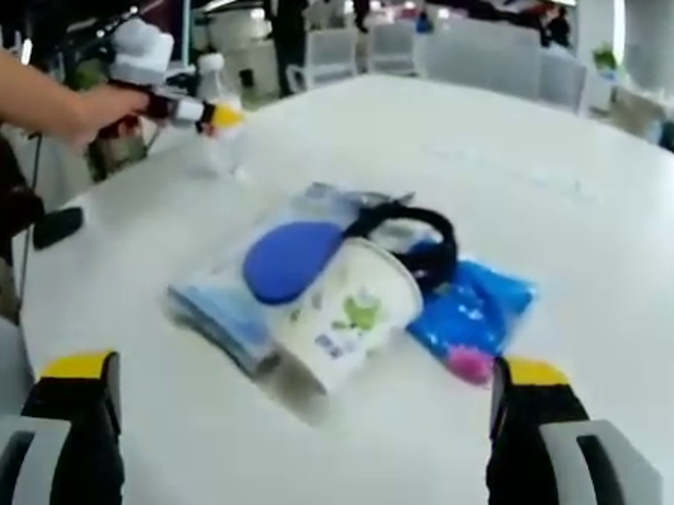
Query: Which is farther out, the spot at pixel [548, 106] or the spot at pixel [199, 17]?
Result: the spot at pixel [199, 17]
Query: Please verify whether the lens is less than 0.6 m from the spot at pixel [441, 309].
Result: yes
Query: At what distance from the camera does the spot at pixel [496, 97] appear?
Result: 0.778 m
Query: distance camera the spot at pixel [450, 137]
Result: 0.518 m
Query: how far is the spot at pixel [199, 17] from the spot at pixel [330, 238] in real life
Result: 5.513 m
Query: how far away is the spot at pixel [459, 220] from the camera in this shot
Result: 0.332 m
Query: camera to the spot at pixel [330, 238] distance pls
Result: 0.302 m
